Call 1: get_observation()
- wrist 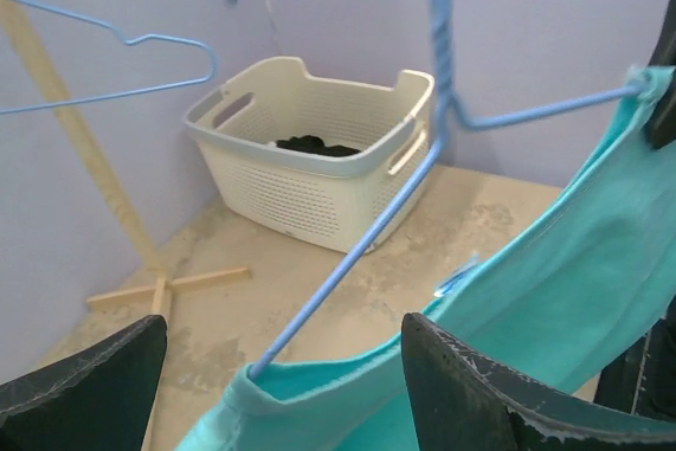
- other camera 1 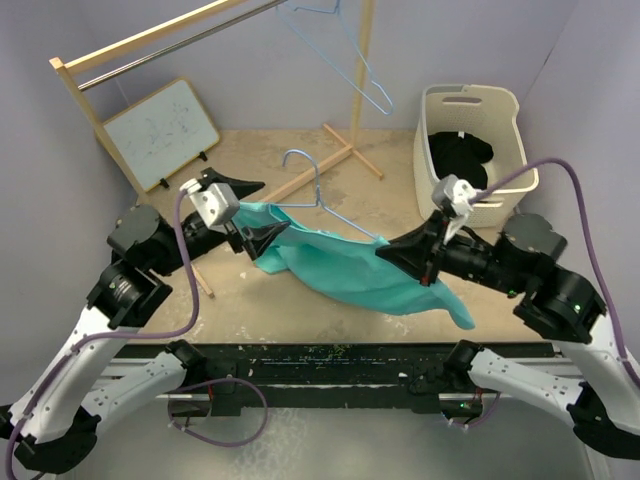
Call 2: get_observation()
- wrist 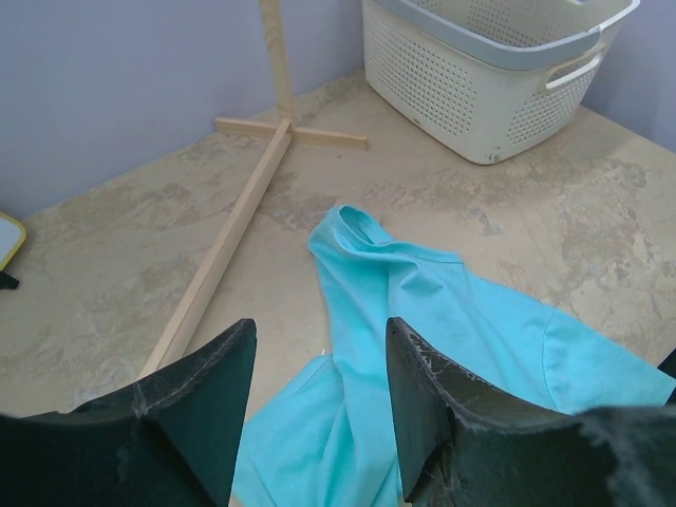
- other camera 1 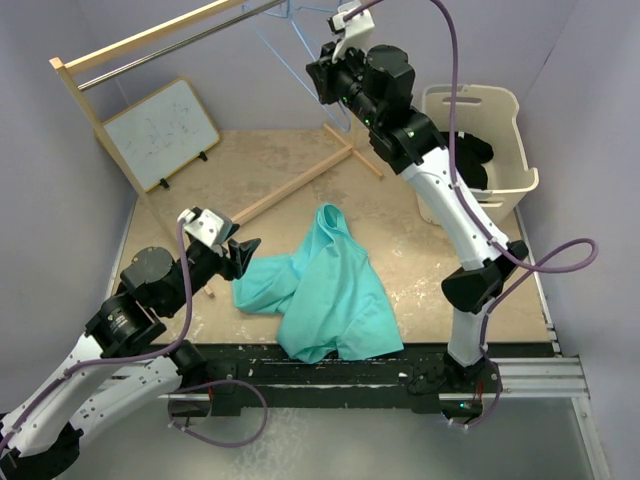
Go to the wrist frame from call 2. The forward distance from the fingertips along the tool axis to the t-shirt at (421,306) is 167 mm.
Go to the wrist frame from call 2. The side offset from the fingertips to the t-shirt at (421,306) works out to 91 mm right.
